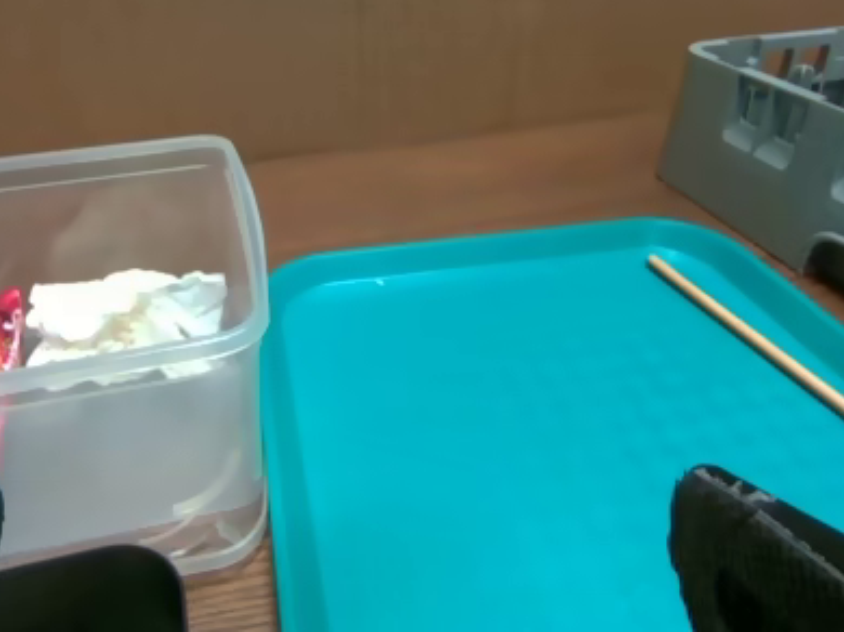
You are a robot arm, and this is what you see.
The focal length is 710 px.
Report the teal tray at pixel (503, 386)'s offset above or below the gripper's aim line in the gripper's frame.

Down: 149 mm

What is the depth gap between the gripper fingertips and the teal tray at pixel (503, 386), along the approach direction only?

218 mm

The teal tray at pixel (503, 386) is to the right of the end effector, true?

Yes

